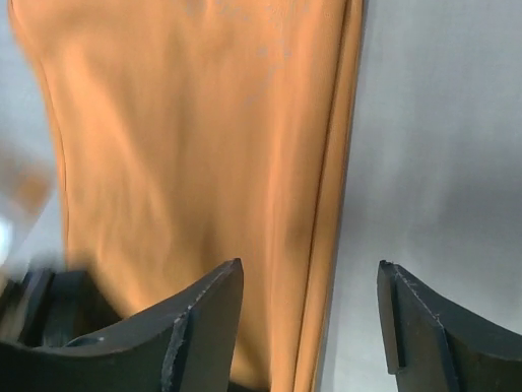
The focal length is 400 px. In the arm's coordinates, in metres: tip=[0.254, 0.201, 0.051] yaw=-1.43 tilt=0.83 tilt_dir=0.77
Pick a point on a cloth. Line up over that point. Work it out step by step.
Cloth: pixel (198, 95)
Going straight down, the gripper lands at: (358, 246)
Offset right in the image ≈ -0.095 m
Offset up in the image ≈ 0.068 m
Image right, in the arm's axes = (cos(yaw), sin(yaw)) = (cos(-1.43), sin(-1.43)) = (0.140, -0.990)
Image up, in the arm's axes = (-sin(yaw), cos(yaw)) = (0.990, 0.140)
Move = offset right × image right + offset up × image up = -0.095 × (0.140, -0.990) + 0.068 × (0.990, 0.140) = (0.054, 0.104) m
Goal = tip + move = (0.254, 0.201) + (0.054, 0.104) = (0.308, 0.305) m
Distance to move = √(0.054² + 0.104²) = 0.117 m
Lined up to begin with (within 0.02 m)? 0.117 ≥ 0.02, so no
